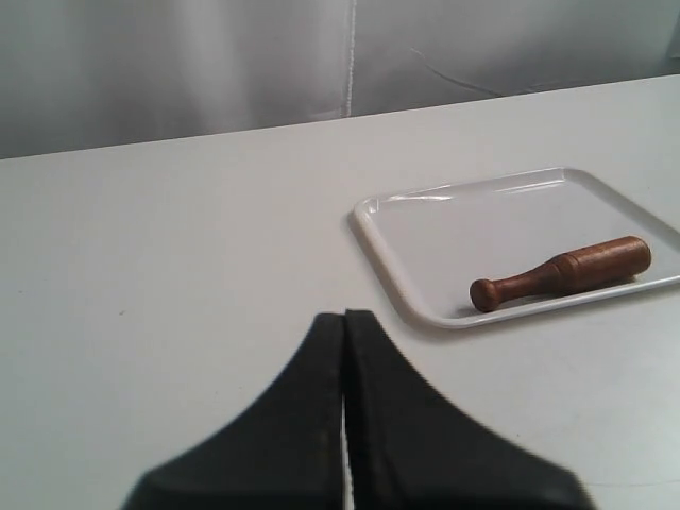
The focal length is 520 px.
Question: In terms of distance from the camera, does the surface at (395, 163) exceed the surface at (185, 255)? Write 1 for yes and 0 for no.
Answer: 1

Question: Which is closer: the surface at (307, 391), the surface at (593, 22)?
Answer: the surface at (307, 391)

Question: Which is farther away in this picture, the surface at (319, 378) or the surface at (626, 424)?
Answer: the surface at (626, 424)

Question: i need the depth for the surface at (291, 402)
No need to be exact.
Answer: 0.08 meters

